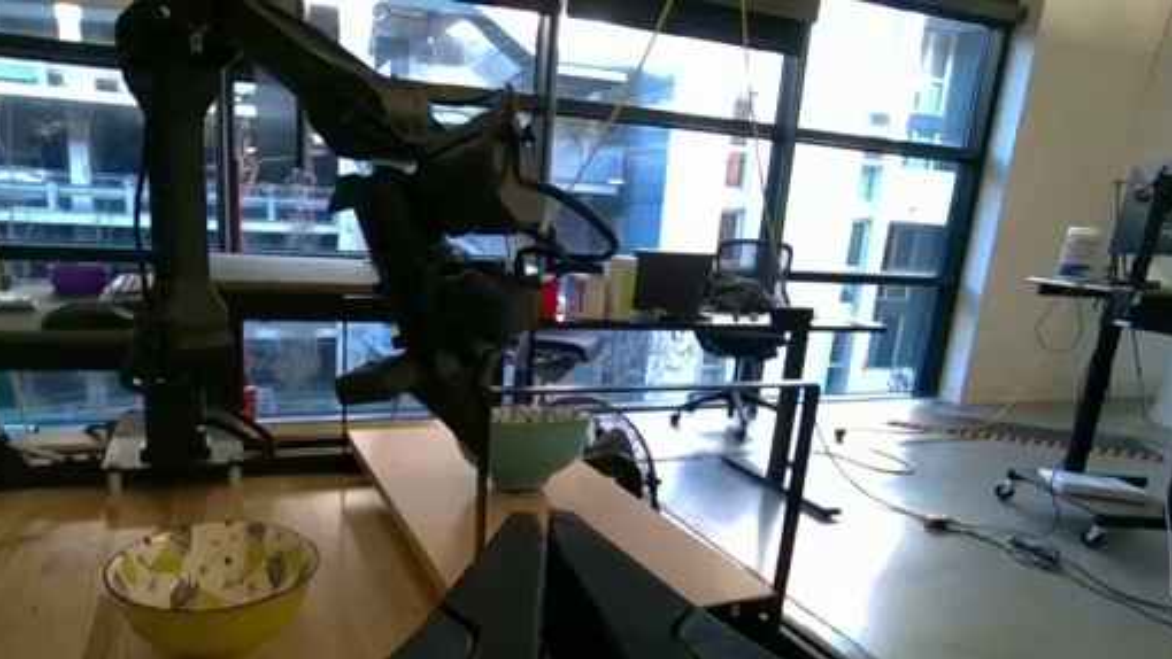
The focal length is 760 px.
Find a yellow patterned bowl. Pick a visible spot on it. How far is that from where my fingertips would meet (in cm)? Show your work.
Where the fingertips would meet: pixel (553, 546), depth ~ 10.9 cm
Yellow patterned bowl: pixel (205, 582), depth ~ 48.0 cm
Ahead = object depth - fingertip depth = 48.0 - 10.9 = 37.1 cm
Right of the fingertips ~ -18.6 cm
Down from the fingertips ~ 8.6 cm
Total distance = sqrt(ahead**2 + right**2 + down**2) = sqrt(37.1**2 + (-18.6)**2 + 8.6**2) = 42.4 cm
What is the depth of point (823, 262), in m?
4.183
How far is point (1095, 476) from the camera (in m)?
3.274
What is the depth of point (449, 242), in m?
0.547
